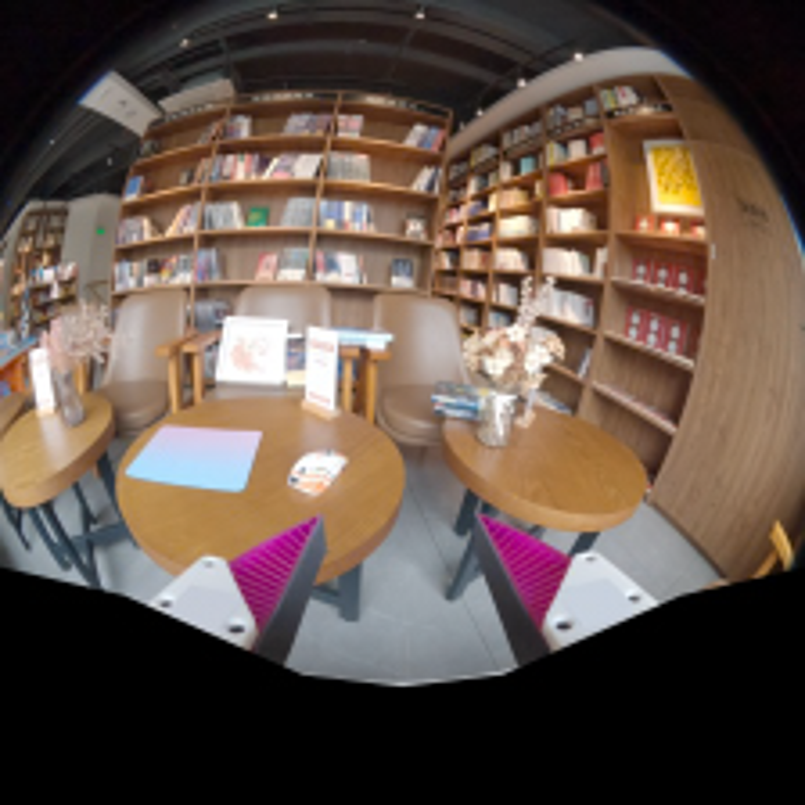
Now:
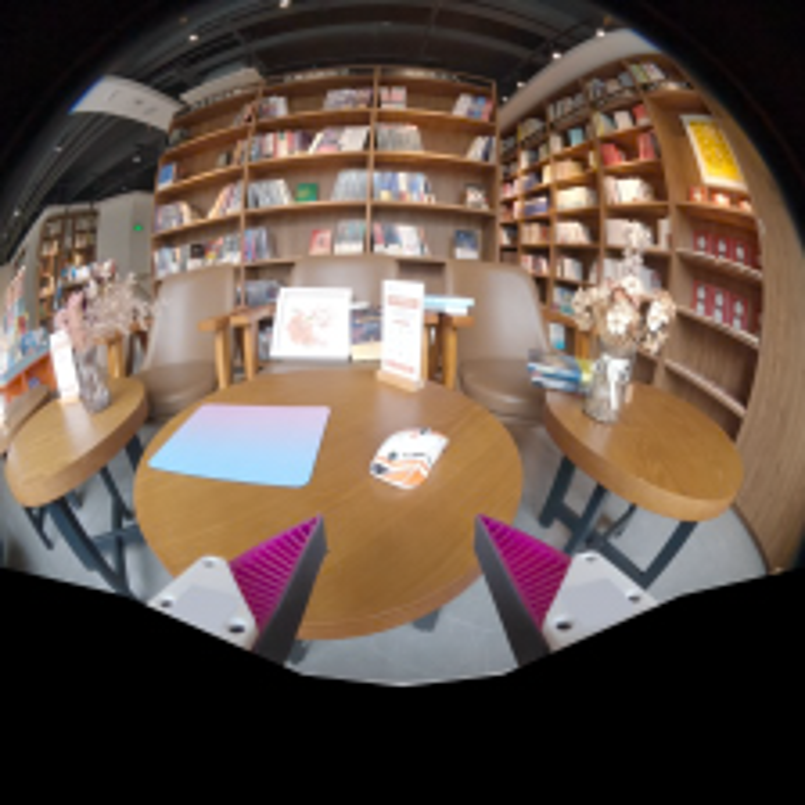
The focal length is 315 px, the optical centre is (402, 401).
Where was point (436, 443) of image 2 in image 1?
[337, 462]
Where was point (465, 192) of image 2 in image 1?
[406, 222]
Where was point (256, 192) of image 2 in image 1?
[212, 213]
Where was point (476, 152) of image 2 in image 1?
[421, 183]
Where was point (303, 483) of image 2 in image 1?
[241, 489]
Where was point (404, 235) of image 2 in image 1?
[344, 263]
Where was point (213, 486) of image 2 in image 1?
[176, 491]
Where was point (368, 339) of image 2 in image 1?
[301, 367]
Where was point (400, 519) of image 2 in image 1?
[306, 515]
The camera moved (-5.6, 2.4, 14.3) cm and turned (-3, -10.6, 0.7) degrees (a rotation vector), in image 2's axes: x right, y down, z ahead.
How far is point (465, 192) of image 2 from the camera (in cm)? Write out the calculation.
Same point in image 1: (406, 222)
Lens distortion: too large to triangulate
Depth by eye ≈ 187.1 cm
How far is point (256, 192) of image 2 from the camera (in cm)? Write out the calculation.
Same point in image 1: (212, 213)
Lens distortion: too large to triangulate
Depth by eye ≈ 156.2 cm
